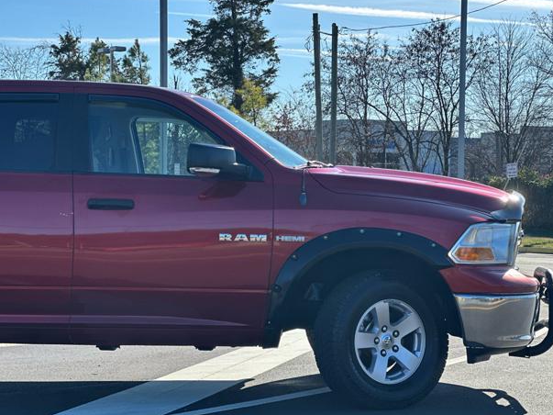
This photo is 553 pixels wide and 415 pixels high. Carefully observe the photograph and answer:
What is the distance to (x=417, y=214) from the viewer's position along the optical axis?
501 cm

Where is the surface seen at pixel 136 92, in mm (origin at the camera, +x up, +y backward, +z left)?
(757, -5290, 923)

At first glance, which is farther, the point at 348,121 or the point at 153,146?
the point at 348,121

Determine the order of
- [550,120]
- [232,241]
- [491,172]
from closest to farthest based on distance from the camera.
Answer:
[232,241]
[550,120]
[491,172]

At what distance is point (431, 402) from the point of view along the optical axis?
539 cm

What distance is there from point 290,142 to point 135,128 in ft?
128

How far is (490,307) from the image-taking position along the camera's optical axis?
4.97 metres

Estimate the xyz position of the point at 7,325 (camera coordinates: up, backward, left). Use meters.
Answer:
(-0.74, -5.04, 1.69)

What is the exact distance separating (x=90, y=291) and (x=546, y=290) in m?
3.03

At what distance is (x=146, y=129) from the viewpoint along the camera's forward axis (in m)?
5.31

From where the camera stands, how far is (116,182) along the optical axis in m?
5.05

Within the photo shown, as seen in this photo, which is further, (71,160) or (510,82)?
(510,82)

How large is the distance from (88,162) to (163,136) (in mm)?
525

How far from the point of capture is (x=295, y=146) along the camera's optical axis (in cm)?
4429

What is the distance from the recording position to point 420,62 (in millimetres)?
39255

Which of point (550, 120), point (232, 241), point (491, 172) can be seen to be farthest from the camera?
point (491, 172)

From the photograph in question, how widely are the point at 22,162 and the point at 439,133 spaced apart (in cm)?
3835

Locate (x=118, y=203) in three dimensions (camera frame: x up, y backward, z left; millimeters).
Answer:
(26, -4972, 976)

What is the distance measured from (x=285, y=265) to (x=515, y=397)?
1.92 m

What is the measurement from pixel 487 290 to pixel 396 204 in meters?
0.77

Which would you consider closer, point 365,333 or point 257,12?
point 365,333

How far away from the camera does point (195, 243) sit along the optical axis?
4.94m

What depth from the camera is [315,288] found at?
209 inches
